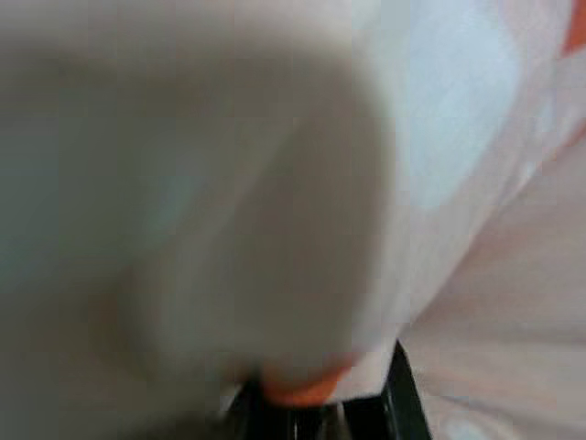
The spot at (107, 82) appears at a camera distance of 91 millimetres.
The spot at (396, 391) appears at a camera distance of 64 millimetres.
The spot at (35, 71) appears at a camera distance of 85 millimetres.
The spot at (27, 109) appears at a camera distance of 84 millimetres.
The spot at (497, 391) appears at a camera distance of 98 millimetres.
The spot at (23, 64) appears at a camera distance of 83 millimetres.
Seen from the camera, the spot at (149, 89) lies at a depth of 91 millimetres.
